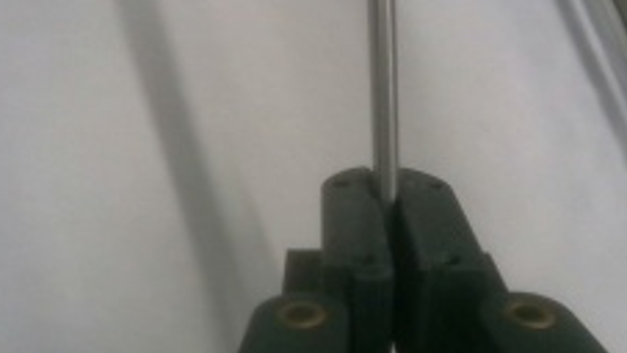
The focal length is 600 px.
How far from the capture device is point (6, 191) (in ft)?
0.391

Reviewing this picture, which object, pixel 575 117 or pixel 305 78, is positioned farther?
pixel 575 117

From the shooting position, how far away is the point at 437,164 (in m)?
0.159

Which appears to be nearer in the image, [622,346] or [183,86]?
[183,86]

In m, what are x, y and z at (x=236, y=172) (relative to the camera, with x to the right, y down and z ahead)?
(-0.018, -0.001, 0.138)

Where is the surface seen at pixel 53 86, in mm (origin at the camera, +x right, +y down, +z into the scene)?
(-55, -19, 129)

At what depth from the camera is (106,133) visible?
13.0 cm

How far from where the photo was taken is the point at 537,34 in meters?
0.187

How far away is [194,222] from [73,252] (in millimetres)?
25

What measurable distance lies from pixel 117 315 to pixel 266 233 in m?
0.036

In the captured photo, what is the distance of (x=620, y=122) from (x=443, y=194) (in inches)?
4.95

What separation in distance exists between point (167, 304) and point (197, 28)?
0.065 metres

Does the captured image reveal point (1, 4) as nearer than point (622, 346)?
Yes

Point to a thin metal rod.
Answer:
(379, 12)

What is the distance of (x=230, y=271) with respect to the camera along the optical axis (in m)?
0.131

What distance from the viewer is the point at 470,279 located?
73mm

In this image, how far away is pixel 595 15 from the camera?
200 mm

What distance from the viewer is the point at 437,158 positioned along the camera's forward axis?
15.9 cm
